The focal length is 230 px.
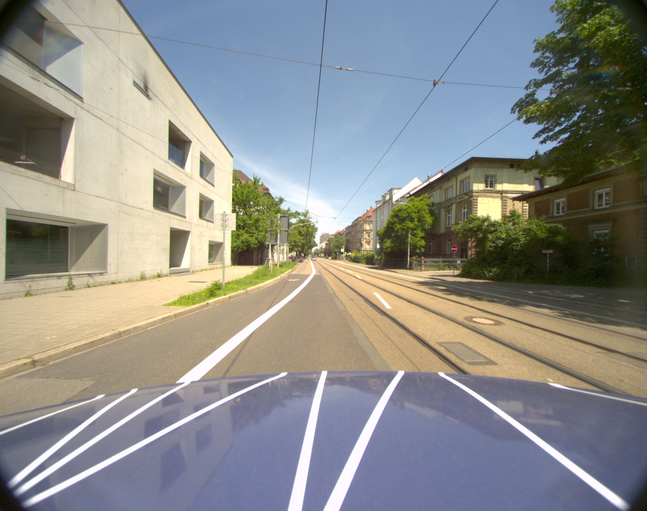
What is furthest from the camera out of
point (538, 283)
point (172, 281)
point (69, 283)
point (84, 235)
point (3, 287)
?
point (538, 283)

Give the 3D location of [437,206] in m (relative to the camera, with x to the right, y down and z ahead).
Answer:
(16.59, -7.46, 33.28)

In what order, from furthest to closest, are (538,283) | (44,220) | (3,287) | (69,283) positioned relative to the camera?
(538,283), (69,283), (44,220), (3,287)

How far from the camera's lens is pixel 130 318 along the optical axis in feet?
19.4

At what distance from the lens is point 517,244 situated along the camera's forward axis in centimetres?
1545

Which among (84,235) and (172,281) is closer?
(84,235)

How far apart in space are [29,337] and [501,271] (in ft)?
70.8

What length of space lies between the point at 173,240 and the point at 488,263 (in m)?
23.5

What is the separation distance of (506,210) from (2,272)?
36979 millimetres

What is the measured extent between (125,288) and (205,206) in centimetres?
1124

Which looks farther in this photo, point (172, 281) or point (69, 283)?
point (172, 281)

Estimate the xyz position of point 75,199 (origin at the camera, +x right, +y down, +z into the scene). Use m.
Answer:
(-9.40, -2.20, 8.56)

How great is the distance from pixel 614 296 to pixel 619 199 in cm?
894

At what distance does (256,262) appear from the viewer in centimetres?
2983

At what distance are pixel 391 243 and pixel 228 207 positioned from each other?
20591 millimetres

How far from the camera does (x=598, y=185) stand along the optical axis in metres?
15.6

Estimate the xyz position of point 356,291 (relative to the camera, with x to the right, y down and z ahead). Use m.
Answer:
(1.46, 1.53, 10.56)

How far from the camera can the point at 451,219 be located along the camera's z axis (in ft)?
103

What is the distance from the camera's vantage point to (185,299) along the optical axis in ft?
26.6

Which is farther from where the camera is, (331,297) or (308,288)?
(308,288)

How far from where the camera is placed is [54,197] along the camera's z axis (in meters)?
7.86

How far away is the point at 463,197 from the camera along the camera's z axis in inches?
1099

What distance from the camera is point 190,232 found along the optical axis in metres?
16.6
